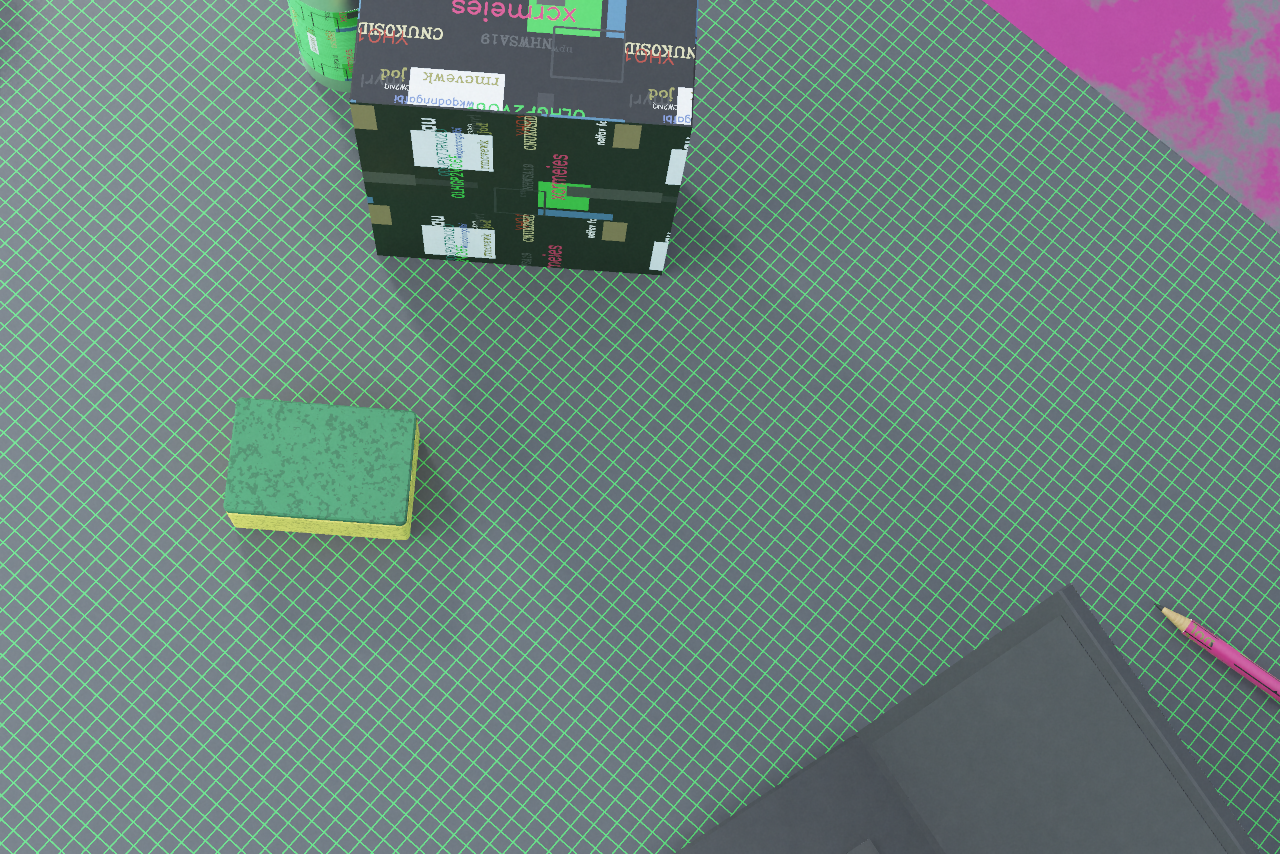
Query: How far is the point at (892, 850) away from the box at (525, 128)?
Result: 41.1 centimeters
Query: Is the sponge at (322, 468) less than 68 centimeters out from the lens?
Result: no
Query: what depth is the box at (525, 128) at
Result: 95.5 centimeters
Query: Looking at this photo, would you say the point at (628, 177) is nearer to the camera than the point at (691, 155)?
Result: yes
Query: Can you estimate how far the sponge at (322, 468) is from the point at (92, 355)?
Result: 15.4 centimeters
Query: Camera distance of the point at (503, 299)?
Result: 112.9 centimeters
